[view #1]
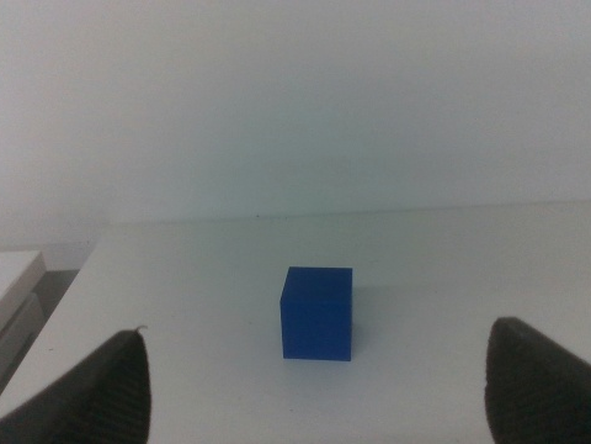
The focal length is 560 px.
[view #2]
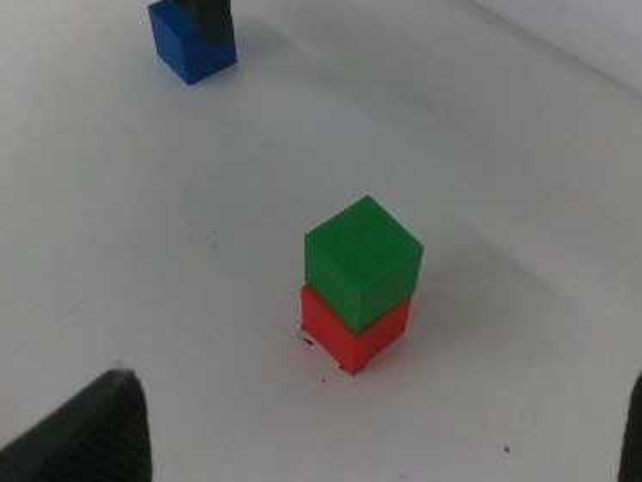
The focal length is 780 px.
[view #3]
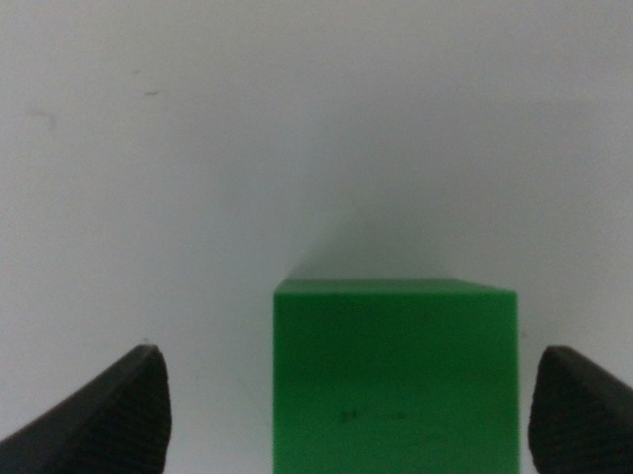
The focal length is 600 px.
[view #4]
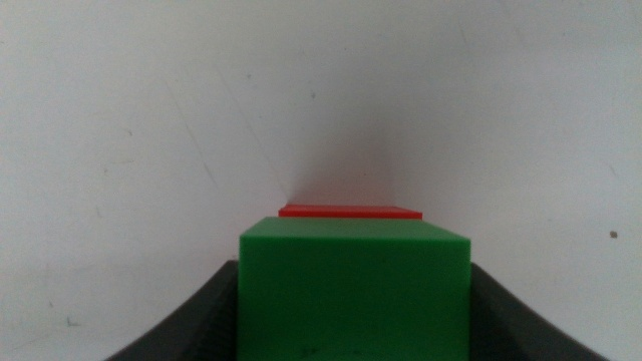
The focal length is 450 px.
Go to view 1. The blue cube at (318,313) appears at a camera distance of 39.5 cm.
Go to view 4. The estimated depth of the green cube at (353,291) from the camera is 10.0 cm.
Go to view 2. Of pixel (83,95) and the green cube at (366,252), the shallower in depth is the green cube at (366,252).
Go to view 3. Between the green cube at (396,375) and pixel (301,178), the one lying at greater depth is pixel (301,178).
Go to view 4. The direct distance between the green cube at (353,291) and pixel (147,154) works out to 13.0 cm.
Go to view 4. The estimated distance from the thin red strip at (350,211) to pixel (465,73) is 7.9 cm.
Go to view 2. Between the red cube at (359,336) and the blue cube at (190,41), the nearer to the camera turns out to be the red cube.
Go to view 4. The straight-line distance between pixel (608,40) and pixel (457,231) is 10.8 cm.
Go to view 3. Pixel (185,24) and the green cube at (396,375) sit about 10.7 cm from each other.
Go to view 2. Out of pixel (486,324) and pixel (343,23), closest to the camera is pixel (486,324).
